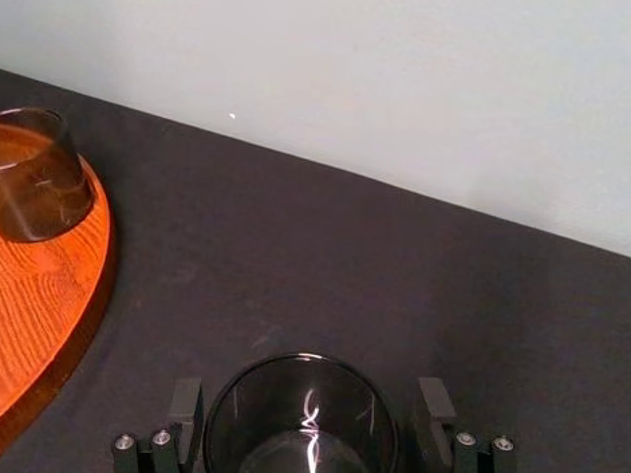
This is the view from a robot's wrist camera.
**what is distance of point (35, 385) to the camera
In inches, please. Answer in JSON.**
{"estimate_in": 9.3}

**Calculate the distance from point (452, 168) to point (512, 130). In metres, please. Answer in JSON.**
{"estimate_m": 0.047}

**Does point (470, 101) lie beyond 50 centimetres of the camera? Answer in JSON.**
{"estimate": false}

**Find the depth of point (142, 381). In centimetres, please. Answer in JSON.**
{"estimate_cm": 25.5}

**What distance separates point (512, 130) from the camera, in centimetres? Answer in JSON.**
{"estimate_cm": 31.6}

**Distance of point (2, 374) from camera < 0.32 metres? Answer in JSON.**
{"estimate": true}

